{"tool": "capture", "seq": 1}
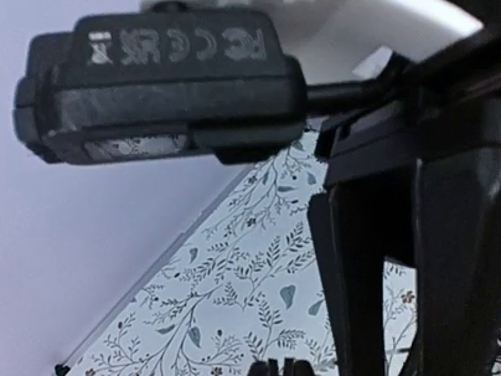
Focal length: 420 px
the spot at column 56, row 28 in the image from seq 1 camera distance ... 44.3 centimetres
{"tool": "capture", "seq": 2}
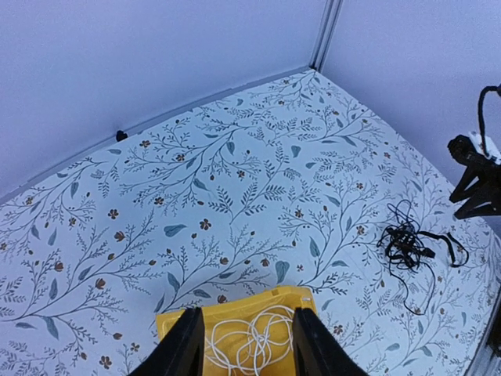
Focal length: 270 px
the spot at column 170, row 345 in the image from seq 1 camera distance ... 47.2 centimetres
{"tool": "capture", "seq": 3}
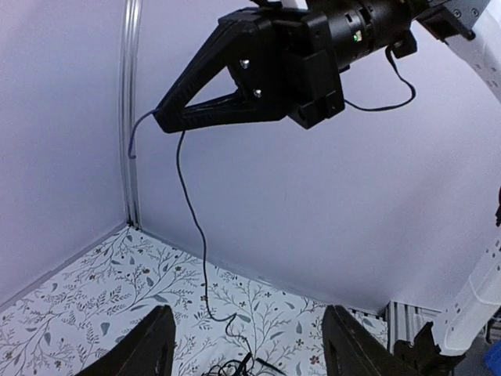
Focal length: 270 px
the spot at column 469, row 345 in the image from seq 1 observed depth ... 6.5 centimetres
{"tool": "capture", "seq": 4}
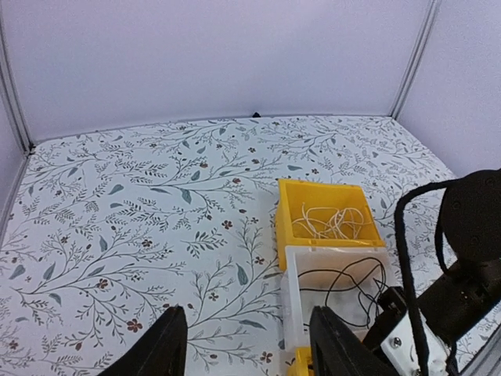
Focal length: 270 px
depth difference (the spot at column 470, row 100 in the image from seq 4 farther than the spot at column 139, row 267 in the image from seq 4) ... 25.6 centimetres
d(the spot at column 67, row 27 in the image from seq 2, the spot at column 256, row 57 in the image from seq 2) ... 41.1 centimetres
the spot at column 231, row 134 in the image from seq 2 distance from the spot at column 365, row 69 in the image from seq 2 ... 41.8 centimetres
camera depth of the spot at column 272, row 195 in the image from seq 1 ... 60.5 centimetres
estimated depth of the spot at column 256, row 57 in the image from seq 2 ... 57.1 centimetres
